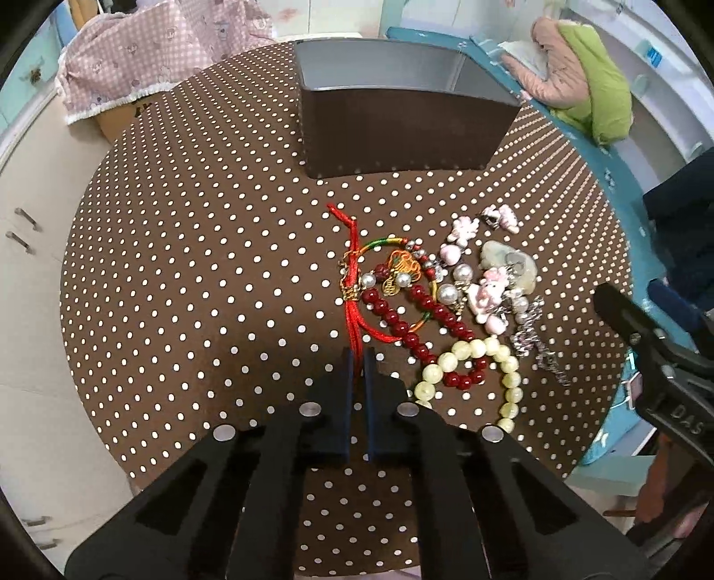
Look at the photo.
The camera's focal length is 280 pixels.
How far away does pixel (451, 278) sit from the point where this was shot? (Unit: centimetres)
It's about 14.2 cm away.
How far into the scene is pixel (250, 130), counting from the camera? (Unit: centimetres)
Roughly 17.6 cm from the viewpoint.
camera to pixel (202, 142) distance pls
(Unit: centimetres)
It's about 17.0 cm away.
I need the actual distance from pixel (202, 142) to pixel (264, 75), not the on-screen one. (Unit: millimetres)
Just about 121 mm.
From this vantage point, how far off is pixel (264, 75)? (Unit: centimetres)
Somewhere near 21.4 cm.
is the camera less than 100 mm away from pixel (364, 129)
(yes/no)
no
